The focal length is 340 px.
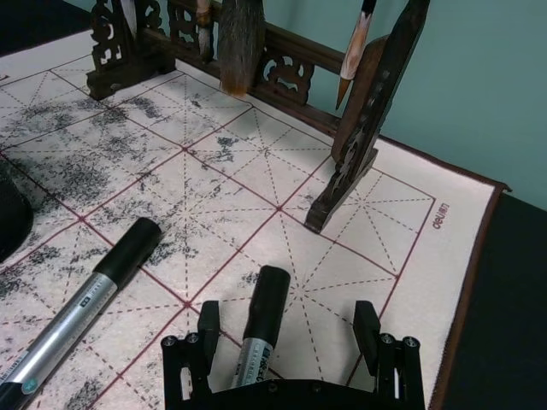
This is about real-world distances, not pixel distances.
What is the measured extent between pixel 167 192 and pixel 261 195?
2.84 inches

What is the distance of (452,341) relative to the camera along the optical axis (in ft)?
0.66

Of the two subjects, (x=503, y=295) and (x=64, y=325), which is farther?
(x=503, y=295)

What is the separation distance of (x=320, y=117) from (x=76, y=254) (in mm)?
191

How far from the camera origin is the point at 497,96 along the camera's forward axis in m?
0.28

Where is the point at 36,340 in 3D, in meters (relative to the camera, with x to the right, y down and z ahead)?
(-0.116, 0.067, 0.165)

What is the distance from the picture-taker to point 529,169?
296 millimetres

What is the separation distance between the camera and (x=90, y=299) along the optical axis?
182 millimetres

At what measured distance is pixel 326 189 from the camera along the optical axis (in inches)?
9.18

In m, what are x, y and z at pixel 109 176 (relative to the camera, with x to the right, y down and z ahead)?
(-0.125, -0.022, 0.260)

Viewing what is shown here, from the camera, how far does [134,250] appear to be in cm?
20.5

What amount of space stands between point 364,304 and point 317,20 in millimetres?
277

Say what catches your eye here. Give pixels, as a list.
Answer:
- water-based marker [266, 300]

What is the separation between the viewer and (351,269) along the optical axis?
9.09 inches

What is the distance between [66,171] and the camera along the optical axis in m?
0.26

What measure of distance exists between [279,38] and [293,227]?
133 mm

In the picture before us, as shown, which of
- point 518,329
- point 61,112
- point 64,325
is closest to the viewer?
point 64,325

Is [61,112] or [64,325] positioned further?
[61,112]
